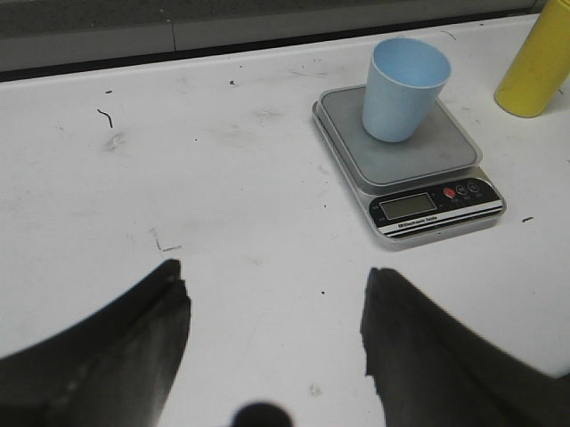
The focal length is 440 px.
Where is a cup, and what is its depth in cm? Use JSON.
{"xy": [408, 73], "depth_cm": 44.8}
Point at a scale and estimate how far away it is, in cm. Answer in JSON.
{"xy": [422, 190], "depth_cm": 44.3}
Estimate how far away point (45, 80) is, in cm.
52.6
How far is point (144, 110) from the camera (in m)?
0.510
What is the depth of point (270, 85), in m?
0.559
